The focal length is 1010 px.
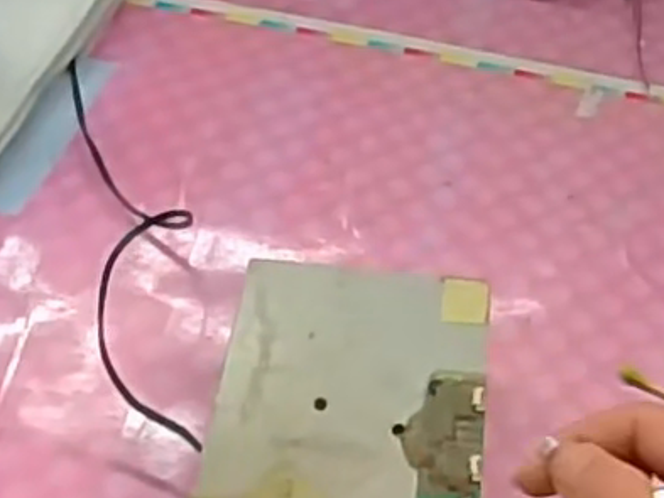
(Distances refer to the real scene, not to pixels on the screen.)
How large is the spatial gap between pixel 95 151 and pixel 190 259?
82 mm

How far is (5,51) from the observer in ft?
1.564

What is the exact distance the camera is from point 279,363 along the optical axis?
0.357m

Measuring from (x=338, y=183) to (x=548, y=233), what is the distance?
0.101 meters

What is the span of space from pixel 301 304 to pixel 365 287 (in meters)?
0.024

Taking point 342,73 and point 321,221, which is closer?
point 321,221

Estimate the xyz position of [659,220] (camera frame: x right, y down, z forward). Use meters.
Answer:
(0.154, -0.013, 0.460)

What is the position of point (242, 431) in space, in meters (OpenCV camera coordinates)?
(-0.029, 0.060, 0.341)

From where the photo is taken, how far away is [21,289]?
1.448 ft

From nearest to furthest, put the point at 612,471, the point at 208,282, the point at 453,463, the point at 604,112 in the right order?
the point at 612,471
the point at 453,463
the point at 208,282
the point at 604,112

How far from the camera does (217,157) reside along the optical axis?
0.486 metres

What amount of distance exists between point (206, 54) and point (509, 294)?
0.211m

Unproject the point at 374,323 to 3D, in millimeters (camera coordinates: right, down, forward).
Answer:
(16, 27, 366)

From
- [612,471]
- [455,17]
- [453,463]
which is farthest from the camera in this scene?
[455,17]

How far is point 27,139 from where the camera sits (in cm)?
49.4

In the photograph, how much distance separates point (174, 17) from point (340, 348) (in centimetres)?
26.9

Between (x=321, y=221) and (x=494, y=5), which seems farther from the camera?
(x=494, y=5)

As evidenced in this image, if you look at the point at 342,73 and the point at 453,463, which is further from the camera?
the point at 342,73

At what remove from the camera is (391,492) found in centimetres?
32.7

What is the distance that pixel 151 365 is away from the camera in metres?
0.419

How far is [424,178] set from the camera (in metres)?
0.477

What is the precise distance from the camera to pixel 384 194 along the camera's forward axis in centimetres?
47.0

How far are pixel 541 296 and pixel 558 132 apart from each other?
0.102m
